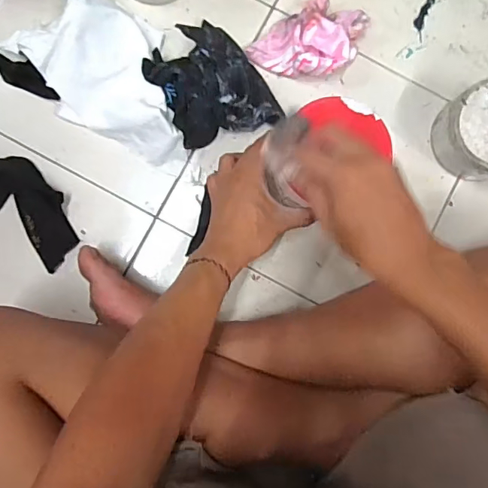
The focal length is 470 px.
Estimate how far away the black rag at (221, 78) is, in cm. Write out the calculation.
Endpoints: (176, 25), (238, 133)
Physical size ≈ 14.6 cm
Size in pixels = √((238 - 176)² + (133 - 25)²) = 125 px
Depth = focal length · physical size / size in pixels = 470 · 14.6 / 125 = 54.9 cm
